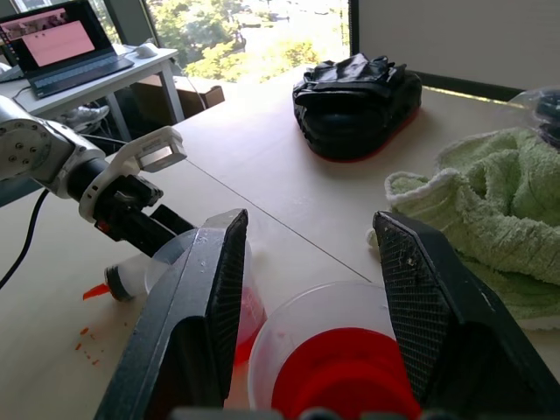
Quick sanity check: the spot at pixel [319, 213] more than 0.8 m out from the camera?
Nope
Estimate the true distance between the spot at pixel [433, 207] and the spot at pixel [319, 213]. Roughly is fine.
0.14 m
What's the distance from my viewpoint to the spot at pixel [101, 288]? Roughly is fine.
0.37 m
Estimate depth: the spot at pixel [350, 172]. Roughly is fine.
0.46 m
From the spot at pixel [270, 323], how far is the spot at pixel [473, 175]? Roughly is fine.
0.28 m
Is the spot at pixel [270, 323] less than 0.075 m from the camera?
Nope
